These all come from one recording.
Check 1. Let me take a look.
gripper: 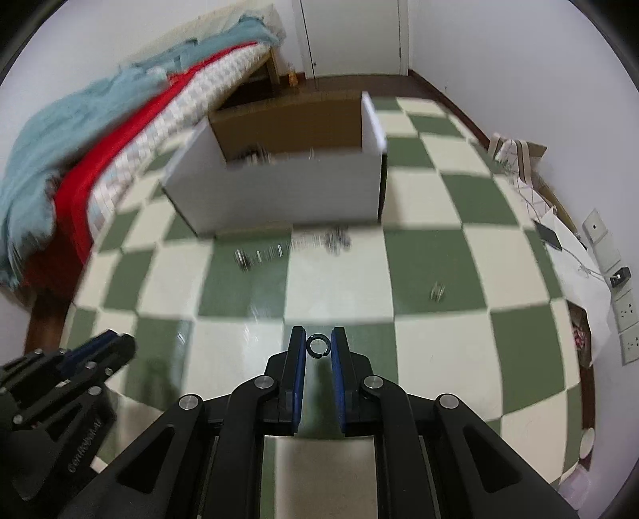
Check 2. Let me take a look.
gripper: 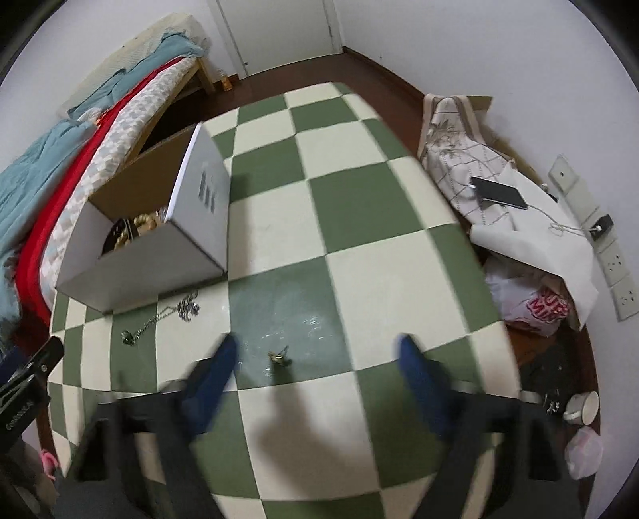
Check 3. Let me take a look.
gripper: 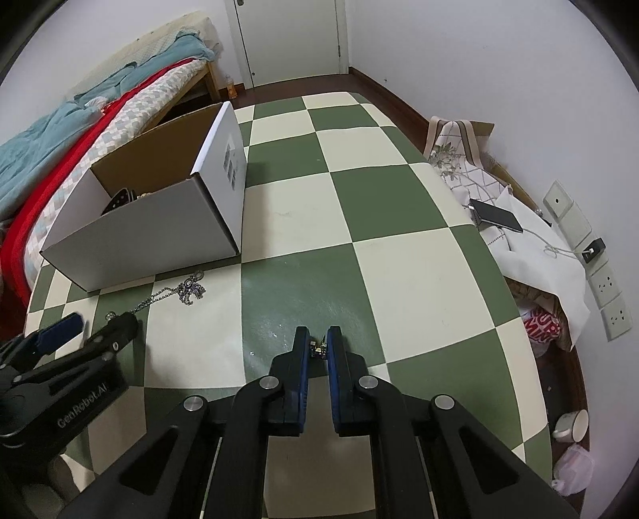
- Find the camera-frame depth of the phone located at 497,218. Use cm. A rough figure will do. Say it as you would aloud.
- Forty-six centimetres
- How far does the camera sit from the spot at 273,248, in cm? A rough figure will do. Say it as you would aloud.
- Seventeen centimetres
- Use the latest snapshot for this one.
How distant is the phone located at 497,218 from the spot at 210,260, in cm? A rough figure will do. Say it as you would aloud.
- Sixty centimetres
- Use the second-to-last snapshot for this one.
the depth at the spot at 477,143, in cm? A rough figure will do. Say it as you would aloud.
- Fifty-three centimetres
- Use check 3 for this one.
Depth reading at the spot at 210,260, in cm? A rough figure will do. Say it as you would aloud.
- Sixteen centimetres
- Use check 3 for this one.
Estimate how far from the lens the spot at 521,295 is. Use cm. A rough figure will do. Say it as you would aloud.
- Forty centimetres
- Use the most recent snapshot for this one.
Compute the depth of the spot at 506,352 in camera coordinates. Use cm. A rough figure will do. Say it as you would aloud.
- Eleven centimetres
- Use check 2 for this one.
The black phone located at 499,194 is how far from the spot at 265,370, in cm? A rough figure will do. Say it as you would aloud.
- Fifty-nine centimetres
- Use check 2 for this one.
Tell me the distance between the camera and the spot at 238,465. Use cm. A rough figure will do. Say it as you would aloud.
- Twelve centimetres
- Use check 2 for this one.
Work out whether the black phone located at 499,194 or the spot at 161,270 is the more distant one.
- The black phone located at 499,194
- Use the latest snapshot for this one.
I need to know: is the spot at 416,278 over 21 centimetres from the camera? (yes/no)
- No
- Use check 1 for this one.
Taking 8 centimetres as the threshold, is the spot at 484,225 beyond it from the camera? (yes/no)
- Yes
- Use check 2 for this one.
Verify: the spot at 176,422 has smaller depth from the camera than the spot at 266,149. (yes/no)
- Yes
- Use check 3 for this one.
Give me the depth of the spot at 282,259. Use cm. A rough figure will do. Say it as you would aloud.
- Sixteen centimetres
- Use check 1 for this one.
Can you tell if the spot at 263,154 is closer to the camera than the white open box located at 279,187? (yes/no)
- No
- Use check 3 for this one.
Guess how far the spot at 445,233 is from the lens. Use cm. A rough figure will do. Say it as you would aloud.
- Sixteen centimetres
